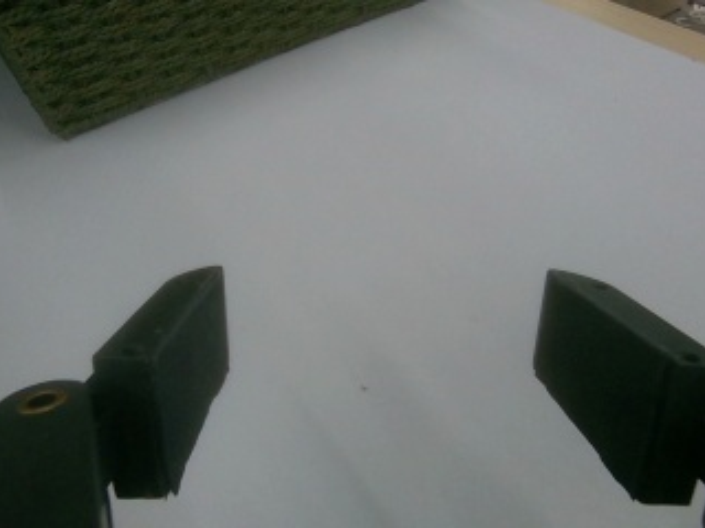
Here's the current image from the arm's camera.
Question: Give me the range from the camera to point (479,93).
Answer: 13.6 in

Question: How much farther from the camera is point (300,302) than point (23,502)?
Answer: 7.3 in

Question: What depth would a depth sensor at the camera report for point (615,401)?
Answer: 3.1 in

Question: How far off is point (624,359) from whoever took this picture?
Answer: 3.0 in

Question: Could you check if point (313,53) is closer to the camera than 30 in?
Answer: Yes

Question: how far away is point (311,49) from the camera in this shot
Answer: 15.2 in

